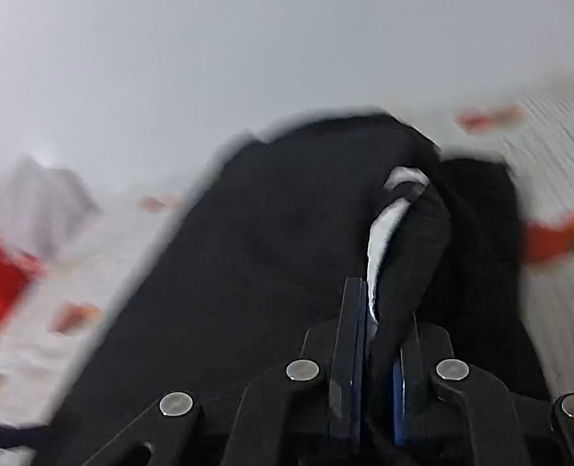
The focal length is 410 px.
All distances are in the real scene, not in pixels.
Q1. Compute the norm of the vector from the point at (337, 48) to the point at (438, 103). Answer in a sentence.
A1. The distance is about 16cm.

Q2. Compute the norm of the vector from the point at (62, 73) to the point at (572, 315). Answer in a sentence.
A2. The distance is about 82cm.

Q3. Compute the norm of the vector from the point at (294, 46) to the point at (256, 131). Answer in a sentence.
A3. The distance is about 15cm.

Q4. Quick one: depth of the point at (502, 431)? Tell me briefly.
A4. Around 6cm.

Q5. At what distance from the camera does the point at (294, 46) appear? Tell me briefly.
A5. Estimated at 52cm.

